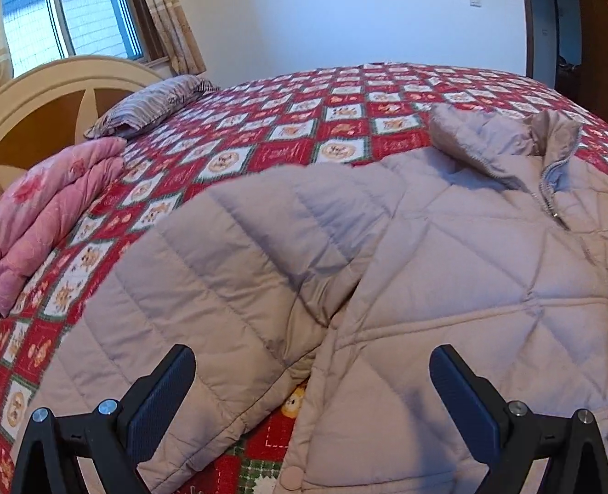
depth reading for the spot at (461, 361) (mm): 87
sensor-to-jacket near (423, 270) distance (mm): 167
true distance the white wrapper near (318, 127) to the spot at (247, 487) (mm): not in this picture
